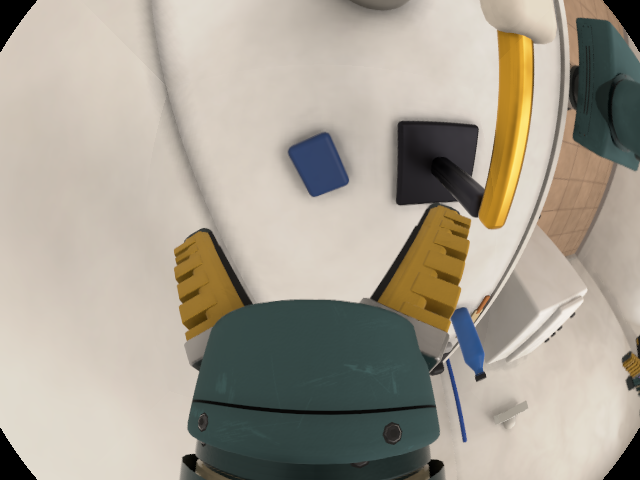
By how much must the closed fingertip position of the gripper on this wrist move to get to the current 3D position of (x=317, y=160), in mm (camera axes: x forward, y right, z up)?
(153, -2, 100)

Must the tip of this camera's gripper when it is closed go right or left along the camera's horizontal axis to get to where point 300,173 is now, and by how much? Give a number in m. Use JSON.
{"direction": "left", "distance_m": 0.025}

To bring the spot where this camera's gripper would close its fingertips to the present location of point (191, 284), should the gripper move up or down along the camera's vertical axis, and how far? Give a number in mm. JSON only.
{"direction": "down", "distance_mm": 19}

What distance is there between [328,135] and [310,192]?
0.271ft

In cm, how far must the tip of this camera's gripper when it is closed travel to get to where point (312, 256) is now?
29.1

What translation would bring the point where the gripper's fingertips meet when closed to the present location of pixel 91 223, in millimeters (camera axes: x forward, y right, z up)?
(7, -205, 14)

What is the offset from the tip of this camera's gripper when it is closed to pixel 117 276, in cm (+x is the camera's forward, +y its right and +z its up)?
(3.5, -19.8, -3.7)

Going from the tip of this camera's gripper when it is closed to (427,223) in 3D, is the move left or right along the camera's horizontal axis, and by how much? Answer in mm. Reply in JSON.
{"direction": "right", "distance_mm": 48}

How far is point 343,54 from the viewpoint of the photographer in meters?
0.201

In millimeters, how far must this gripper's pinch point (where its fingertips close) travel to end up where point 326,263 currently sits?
304

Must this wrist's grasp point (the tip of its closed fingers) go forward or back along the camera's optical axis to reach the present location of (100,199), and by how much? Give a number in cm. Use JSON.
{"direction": "forward", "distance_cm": 1.8}

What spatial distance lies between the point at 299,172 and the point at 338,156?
0.180ft

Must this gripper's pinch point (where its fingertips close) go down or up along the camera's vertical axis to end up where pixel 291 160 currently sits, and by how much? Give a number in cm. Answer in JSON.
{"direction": "up", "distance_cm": 10.2}

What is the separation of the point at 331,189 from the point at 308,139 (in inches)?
2.95

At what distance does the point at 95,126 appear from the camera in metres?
0.116

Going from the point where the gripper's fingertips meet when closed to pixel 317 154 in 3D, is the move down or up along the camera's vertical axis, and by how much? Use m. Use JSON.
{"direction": "up", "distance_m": 0.106}

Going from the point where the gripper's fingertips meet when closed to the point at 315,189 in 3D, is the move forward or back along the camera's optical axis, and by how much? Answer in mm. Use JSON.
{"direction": "forward", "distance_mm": 180}

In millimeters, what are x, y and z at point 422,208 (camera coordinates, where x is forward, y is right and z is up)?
(338, 168, 52)

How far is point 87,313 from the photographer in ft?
0.359

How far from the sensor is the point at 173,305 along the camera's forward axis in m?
0.234
